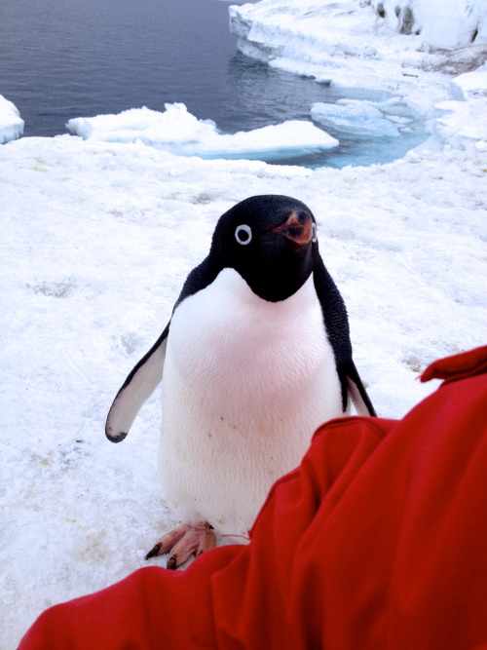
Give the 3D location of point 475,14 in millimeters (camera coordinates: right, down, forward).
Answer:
(8507, -11379, 18266)

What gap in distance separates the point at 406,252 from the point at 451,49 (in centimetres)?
1987

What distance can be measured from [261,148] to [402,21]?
1592 cm

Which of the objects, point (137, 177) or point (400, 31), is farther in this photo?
point (400, 31)

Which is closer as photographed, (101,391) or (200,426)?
(200,426)

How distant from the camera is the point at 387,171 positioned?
4.77 m

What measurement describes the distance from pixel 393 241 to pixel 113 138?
6.23 m

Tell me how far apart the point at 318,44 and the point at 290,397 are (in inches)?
940

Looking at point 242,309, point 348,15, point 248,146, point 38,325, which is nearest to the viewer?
point 242,309

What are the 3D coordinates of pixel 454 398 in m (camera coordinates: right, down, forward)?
(0.21, 0.07, 0.49)

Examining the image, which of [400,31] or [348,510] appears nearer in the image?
[348,510]

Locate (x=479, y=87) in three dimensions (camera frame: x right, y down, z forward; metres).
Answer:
(4.89, -4.92, 10.34)

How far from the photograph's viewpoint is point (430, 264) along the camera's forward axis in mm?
2902

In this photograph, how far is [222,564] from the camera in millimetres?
654

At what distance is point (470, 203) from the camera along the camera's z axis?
3836mm

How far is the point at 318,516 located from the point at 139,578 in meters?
0.26

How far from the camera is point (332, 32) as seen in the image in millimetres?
22078

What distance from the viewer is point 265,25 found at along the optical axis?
23125mm

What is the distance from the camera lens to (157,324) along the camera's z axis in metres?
2.14

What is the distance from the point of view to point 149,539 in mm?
1291

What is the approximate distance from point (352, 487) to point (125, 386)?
997mm

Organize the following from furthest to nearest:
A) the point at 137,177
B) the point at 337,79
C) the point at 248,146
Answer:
the point at 337,79
the point at 248,146
the point at 137,177

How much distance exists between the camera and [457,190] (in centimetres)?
405
